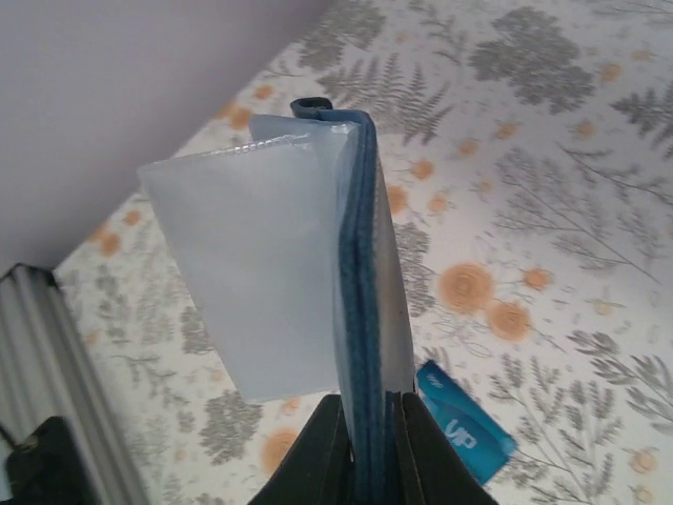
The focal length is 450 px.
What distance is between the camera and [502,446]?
0.984 feet

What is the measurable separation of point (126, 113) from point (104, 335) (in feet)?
0.782

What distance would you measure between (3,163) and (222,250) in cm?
45.7

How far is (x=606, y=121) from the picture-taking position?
35.0 centimetres

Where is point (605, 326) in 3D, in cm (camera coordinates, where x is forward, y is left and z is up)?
(30.0, -18.7, -5.2)

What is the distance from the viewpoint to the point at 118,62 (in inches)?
18.44

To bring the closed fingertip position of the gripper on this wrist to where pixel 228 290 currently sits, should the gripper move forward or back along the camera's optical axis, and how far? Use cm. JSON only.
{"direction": "forward", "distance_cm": 5.4}

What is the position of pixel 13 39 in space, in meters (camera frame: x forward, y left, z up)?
(0.413, 0.281, 0.186)

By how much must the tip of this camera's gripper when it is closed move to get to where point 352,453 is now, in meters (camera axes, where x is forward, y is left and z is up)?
(-0.020, 0.006, 0.001)

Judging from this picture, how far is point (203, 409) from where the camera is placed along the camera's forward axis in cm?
40.3

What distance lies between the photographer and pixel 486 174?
0.375 m

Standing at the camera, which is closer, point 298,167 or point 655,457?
point 298,167

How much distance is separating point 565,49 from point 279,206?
37.2 cm

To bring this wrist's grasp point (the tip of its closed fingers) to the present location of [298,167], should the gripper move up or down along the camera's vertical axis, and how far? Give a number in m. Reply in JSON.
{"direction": "up", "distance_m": 0.059}

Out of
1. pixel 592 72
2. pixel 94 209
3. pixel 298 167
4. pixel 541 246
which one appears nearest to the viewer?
pixel 298 167

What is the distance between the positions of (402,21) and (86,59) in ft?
1.036

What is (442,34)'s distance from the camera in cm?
44.5

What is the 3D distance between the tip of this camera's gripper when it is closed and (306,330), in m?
0.061

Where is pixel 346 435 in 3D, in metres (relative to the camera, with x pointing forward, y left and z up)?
(0.078, -0.002, -0.032)

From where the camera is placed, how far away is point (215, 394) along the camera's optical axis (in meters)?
0.404

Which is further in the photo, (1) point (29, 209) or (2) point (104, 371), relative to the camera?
(1) point (29, 209)

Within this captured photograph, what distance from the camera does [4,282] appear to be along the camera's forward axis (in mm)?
565

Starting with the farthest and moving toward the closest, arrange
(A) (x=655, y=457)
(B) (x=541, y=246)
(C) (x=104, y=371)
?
(C) (x=104, y=371), (B) (x=541, y=246), (A) (x=655, y=457)

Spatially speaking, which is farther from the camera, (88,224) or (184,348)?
(88,224)

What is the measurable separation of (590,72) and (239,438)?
428 millimetres

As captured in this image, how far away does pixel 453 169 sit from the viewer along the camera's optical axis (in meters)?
0.388

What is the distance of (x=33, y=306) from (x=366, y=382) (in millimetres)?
577
